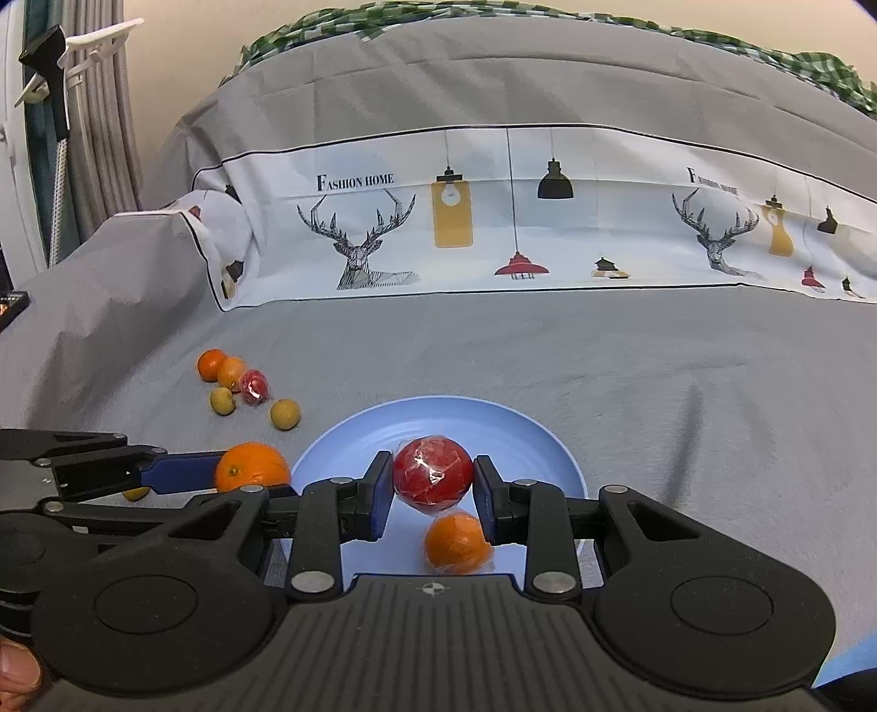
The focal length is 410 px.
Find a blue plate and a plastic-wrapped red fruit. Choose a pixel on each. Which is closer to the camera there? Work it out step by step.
Blue plate: pixel (519, 446), depth ≈ 30.1 cm
Plastic-wrapped red fruit: pixel (433, 468), depth ≈ 13.6 cm
Depths: 13.6 < 30.1
Closer to the camera: plastic-wrapped red fruit
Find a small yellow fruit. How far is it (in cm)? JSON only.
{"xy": [284, 411], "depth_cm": 34.2}
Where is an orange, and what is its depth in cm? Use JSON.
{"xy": [251, 463], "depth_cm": 17.2}
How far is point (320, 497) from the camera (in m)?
0.092
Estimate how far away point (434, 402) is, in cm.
33.2
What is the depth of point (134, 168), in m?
0.790
